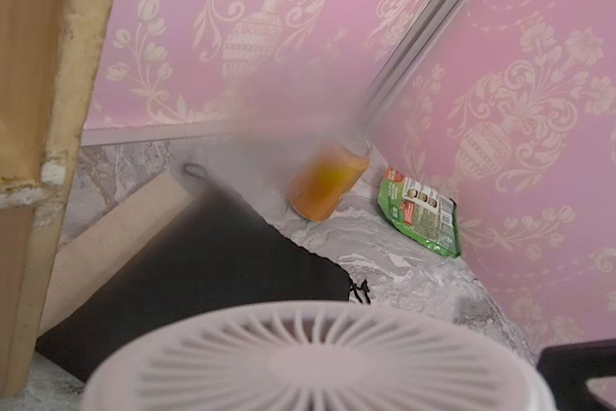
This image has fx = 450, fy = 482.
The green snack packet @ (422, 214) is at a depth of 69.6 centimeters.
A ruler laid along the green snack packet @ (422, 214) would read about 14.0 centimeters.
